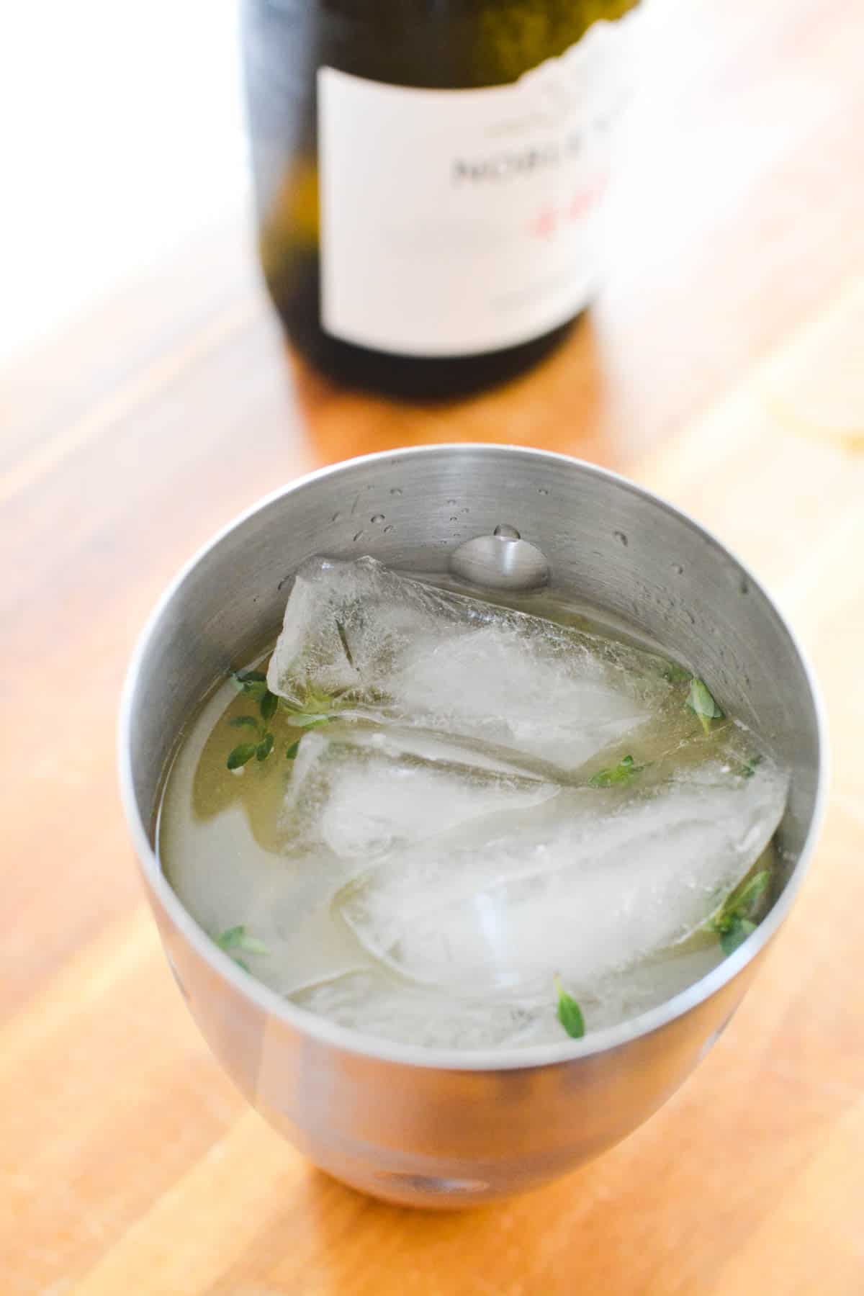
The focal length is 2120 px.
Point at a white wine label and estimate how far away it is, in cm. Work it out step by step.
Position in the image: (465, 201)
Endpoints: (322, 323), (633, 19)
Size in pixels = sqrt((633 - 322)^2 + (323 - 19)^2) = 435 px
Real size: about 8.5 cm
Distance = focal length * real size / size in pixels = 2120 * 8.5 / 435 = 41.4 cm
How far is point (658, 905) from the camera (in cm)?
30.6
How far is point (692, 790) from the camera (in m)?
0.325
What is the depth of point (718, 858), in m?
0.311
